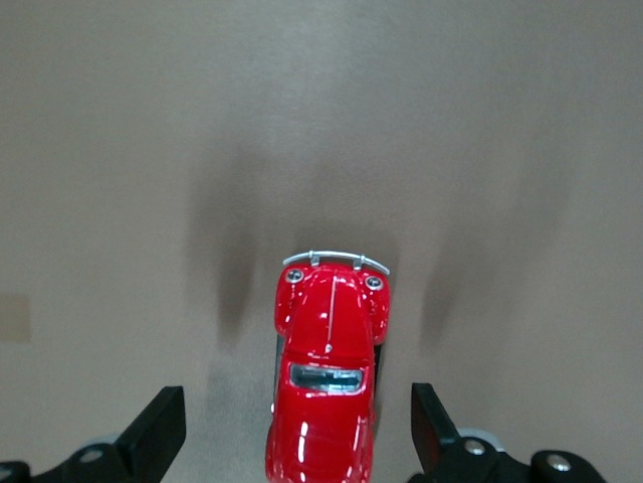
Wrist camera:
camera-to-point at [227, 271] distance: 16.7 centimetres
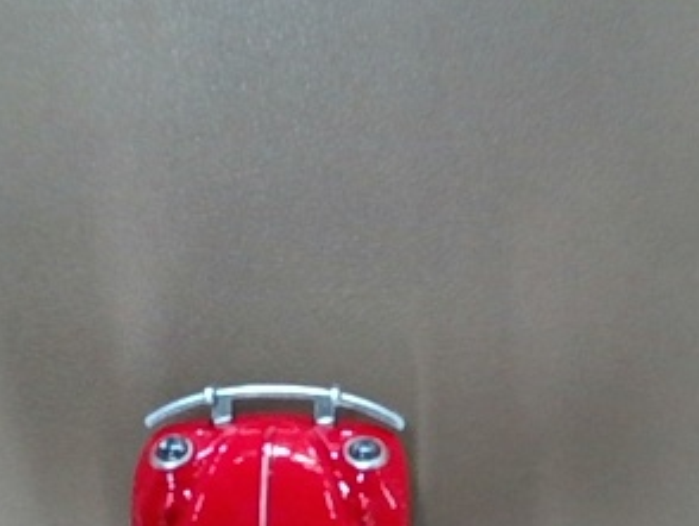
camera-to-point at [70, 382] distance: 15.7 centimetres
